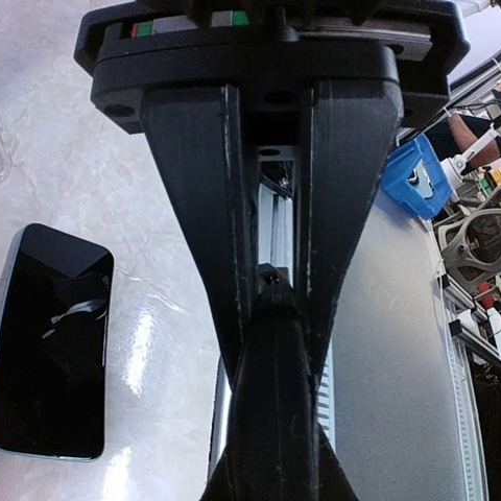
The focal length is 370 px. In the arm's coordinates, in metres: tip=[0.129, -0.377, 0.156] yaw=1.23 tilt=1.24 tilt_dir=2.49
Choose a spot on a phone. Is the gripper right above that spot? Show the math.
Phone: pixel (48, 370)
Going straight down, the gripper lands at: (109, 455)
Gap right in the image ~ -0.047 m
Gap up in the image ~ 0.041 m
Image right, in the arm's axes = (cos(yaw), sin(yaw)) = (cos(1.23), sin(1.23)) = (0.334, 0.942)
Image up, in the arm's axes = (-sin(yaw), cos(yaw)) = (-0.942, 0.334)
Move = gap right * image right + gap up * image up = -0.047 * (0.334, 0.942) + 0.041 * (-0.942, 0.334) = (-0.054, -0.031) m
New position = tip + move = (0.129, -0.377) + (-0.054, -0.031) = (0.075, -0.408) m
Distance to move = sqrt((-0.054)**2 + (-0.031)**2) = 0.062 m
Lined up (within 0.02 m)? 0.062 >= 0.02, so no
